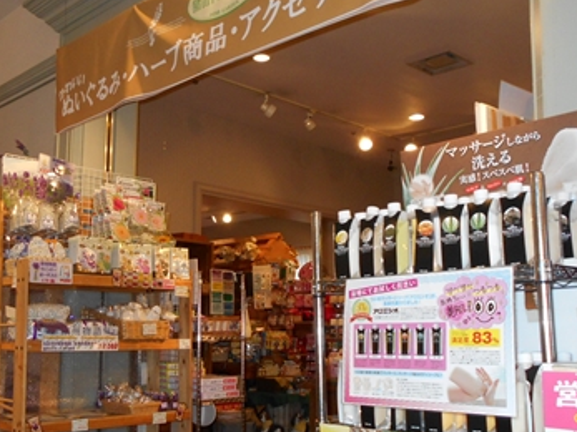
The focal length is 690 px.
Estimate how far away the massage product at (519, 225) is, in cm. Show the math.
Endpoints: (523, 186), (527, 264)
True span ≈ 16.4 cm
Span in the image = √((527 - 523)² + (264 - 186)²) = 78 px
Distance = focal length · true span / span in the image = 690 · 16.4 / 78 = 145.1 cm
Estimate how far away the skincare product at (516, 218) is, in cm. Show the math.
Endpoints: (514, 182), (517, 264)
True span ≈ 17.3 cm
Span in the image = √((517 - 514)² + (264 - 182)²) = 82 px
Distance = focal length · true span / span in the image = 690 · 17.3 / 82 = 145.6 cm
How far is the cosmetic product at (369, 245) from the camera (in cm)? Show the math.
Endpoints: (369, 206), (365, 276)
True span ≈ 17.6 cm
Span in the image = √((369 - 365)² + (276 - 206)²) = 70 px
Distance = focal length · true span / span in the image = 690 · 17.6 / 70 = 173.5 cm
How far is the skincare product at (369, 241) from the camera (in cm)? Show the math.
Endpoints: (370, 206), (365, 276)
True span ≈ 17.6 cm
Span in the image = √((370 - 365)² + (276 - 206)²) = 70 px
Distance = focal length · true span / span in the image = 690 · 17.6 / 70 = 173.5 cm
